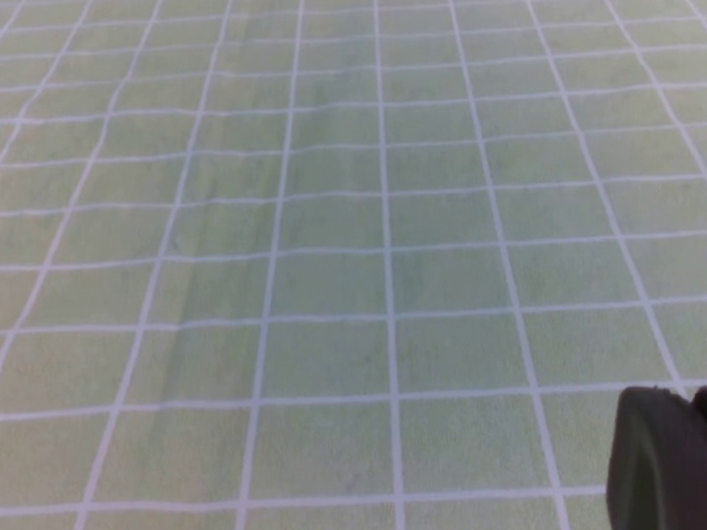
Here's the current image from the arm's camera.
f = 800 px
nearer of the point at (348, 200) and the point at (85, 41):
the point at (348, 200)
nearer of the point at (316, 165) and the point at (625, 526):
the point at (625, 526)
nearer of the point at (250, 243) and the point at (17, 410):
the point at (17, 410)
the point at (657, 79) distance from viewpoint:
19 inches
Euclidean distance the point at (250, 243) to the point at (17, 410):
5 inches
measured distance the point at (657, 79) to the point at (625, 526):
17 inches
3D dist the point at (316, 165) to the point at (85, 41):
9 inches
